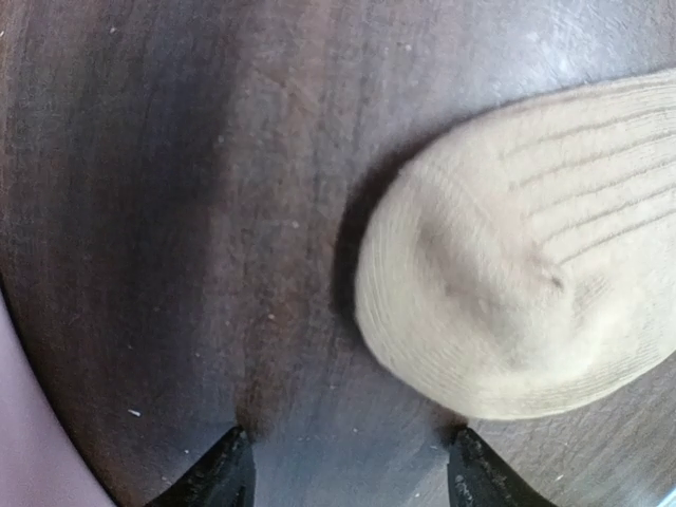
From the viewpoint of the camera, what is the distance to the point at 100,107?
0.197ft

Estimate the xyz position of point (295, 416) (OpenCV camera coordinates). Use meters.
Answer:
(-0.014, 0.042, 0.091)

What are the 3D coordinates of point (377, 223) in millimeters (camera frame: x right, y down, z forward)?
(5, -7, 62)

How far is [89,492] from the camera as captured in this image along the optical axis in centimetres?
10.2

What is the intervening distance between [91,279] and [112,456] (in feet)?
0.274

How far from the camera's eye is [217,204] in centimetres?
6.9

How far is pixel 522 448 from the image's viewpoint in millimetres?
97

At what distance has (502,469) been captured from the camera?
2.65 inches

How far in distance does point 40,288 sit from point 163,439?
6.3 cm

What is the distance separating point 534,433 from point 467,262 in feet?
0.241

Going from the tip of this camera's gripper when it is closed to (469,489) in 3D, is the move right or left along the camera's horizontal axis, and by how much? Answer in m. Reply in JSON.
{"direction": "right", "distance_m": 0.030}

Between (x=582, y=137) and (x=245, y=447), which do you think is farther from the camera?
(x=245, y=447)

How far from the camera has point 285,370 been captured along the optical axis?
0.276 feet

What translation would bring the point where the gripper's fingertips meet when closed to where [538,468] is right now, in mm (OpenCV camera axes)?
(68, 21, 9)

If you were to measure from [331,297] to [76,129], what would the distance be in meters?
0.072

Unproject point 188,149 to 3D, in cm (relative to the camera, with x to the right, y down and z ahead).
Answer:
(-3.2, -2.3, 6.4)

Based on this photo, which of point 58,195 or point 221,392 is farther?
point 221,392

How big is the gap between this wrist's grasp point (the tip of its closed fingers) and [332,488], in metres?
0.026

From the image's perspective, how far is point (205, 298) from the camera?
77 millimetres

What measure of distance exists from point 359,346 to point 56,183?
0.086 m

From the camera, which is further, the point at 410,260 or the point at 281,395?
the point at 281,395

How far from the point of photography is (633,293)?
71 mm

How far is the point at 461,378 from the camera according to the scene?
0.237 ft

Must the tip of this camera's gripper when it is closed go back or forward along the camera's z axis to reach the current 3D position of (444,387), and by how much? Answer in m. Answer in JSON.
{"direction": "back", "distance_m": 0.020}

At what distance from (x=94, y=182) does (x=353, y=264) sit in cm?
6.3
